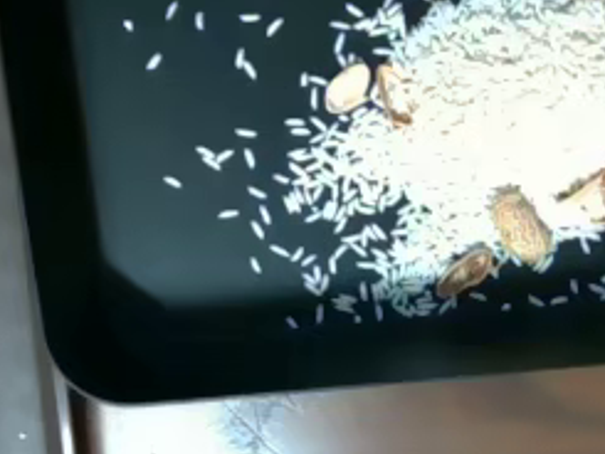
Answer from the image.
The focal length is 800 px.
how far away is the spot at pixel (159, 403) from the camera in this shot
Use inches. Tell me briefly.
Close to 9.6 inches.
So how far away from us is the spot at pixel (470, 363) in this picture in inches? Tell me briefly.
Somewhere near 10.2 inches.
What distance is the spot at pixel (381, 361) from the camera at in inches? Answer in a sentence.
The depth is 10.4 inches.
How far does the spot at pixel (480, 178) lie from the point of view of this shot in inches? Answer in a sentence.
The depth is 10.6 inches.
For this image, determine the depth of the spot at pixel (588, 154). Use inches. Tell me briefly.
Estimated at 10.5 inches.
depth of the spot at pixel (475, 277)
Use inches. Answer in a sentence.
The camera is 10.8 inches from the spot at pixel (475, 277).
